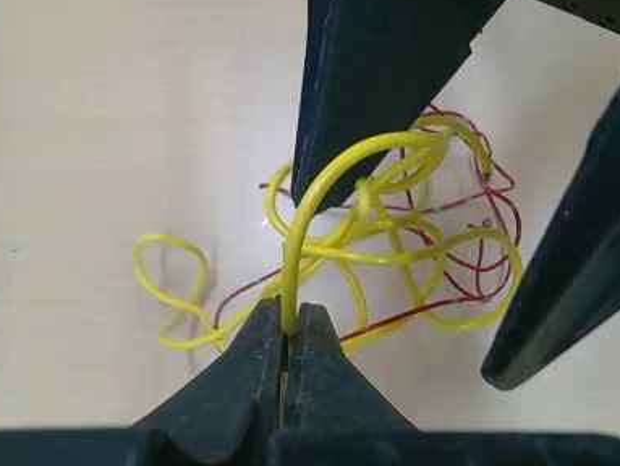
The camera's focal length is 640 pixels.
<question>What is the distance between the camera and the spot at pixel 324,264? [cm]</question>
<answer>26.7 cm</answer>
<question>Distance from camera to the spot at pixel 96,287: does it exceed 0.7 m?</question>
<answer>No</answer>
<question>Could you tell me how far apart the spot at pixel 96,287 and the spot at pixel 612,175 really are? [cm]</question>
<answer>23.0 cm</answer>
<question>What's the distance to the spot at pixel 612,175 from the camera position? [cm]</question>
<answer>8.8 cm</answer>
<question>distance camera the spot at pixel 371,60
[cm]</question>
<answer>13.5 cm</answer>
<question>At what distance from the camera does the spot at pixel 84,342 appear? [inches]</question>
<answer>10.5 in</answer>
